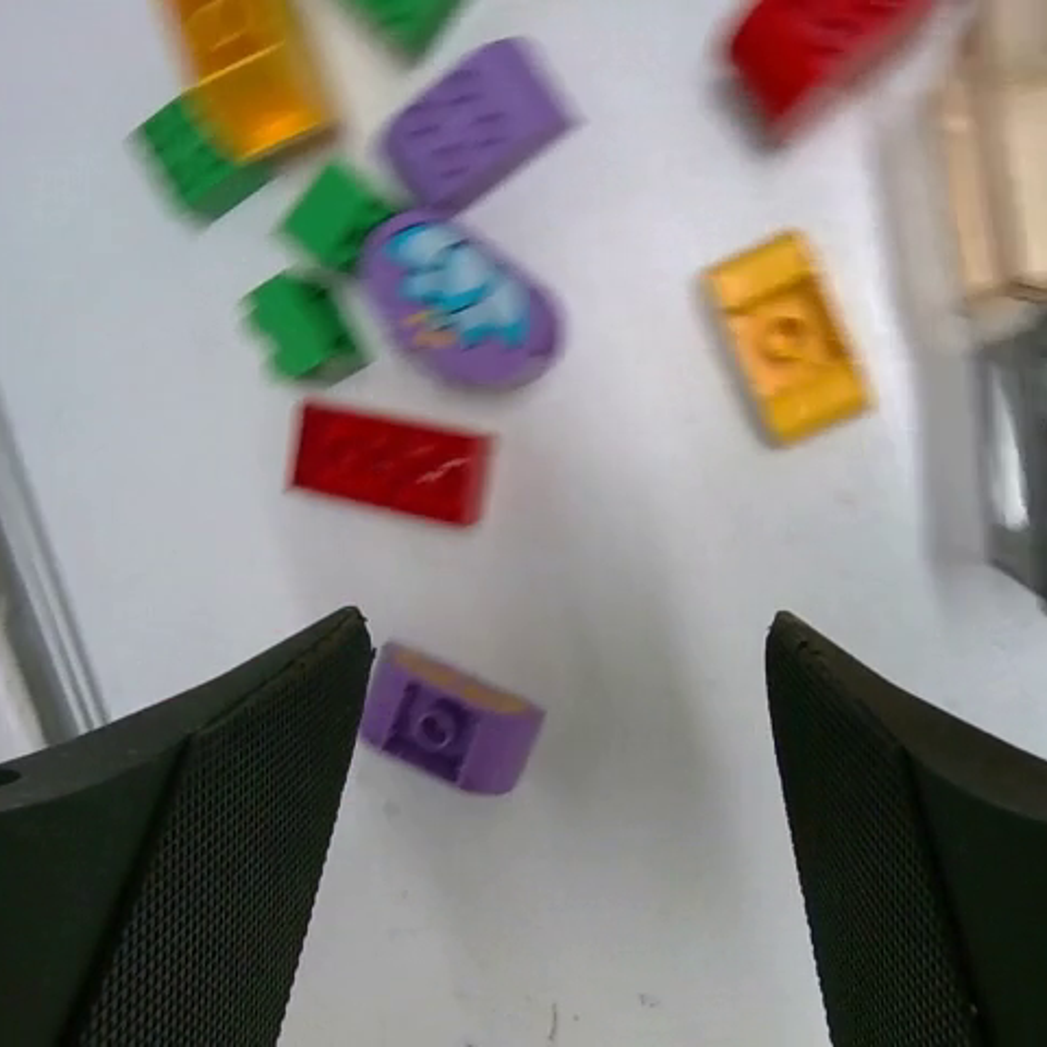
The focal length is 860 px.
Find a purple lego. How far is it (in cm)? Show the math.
Position in the image: (437, 718)
Edges: (424, 769), (466, 676)
Apparent size = √((466 − 424)² + (769 − 676)²) = 102 px
Physical size ≈ 3.5 cm
Depth = focal length × physical size ÷ apparent size = 860 × 3.5 ÷ 102 = 29.5 cm
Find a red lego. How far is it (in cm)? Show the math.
Position in the image: (389, 463)
Edges: (299, 446), (485, 483)
Apparent size = √((485 − 299)² + (483 − 446)²) = 190 px
Physical size ≈ 6.5 cm
Depth = focal length × physical size ÷ apparent size = 860 × 6.5 ÷ 190 = 29.4 cm
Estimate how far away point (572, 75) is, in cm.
28.0
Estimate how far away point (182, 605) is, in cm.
32.8
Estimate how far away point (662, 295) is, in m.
0.28
